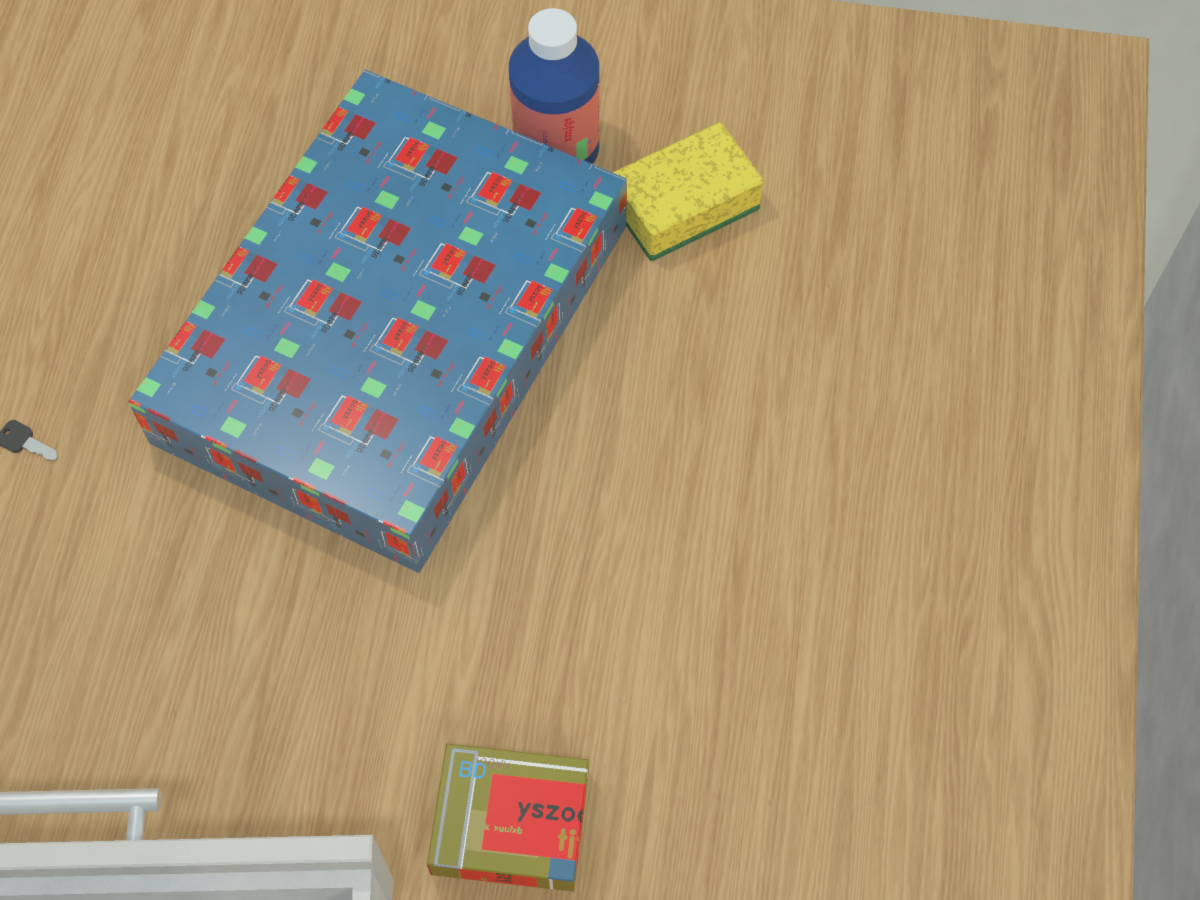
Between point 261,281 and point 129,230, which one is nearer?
point 261,281

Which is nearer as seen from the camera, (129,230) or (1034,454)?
(1034,454)

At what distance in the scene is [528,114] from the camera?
1.12 m

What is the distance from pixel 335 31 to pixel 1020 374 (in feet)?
1.75

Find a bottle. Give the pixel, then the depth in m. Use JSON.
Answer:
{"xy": [556, 86], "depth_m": 1.099}

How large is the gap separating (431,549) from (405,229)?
20.3cm

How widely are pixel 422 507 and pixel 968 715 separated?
1.110ft

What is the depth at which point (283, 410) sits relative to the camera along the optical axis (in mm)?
1037

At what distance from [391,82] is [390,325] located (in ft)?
0.61

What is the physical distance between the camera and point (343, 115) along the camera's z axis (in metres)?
1.13

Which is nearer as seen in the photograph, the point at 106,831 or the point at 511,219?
the point at 106,831

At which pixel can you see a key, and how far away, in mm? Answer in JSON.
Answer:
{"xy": [24, 441], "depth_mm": 1088}

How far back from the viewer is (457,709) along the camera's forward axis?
1014 mm

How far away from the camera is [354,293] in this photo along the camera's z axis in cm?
107.4

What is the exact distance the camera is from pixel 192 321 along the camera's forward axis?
1065 millimetres

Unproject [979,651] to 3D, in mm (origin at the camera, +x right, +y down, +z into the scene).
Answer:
(224, 119, 1030)

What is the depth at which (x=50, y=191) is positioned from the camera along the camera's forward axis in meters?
1.18

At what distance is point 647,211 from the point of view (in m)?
1.13

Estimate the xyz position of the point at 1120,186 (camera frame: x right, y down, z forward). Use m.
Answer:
(0.351, -0.178, 1.177)
